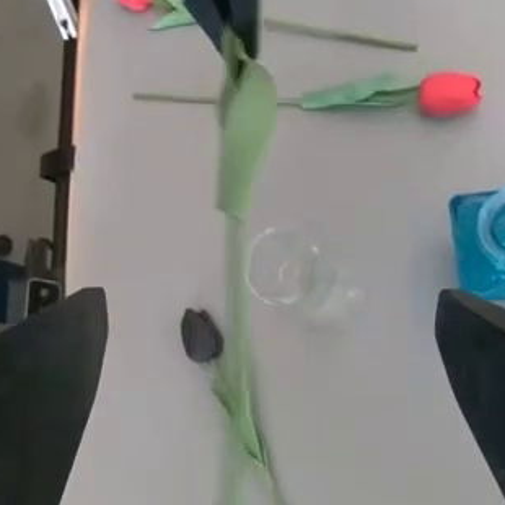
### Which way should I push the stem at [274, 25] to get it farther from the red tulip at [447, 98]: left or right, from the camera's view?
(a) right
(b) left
b

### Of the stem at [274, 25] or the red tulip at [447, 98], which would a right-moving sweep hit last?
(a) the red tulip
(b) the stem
a

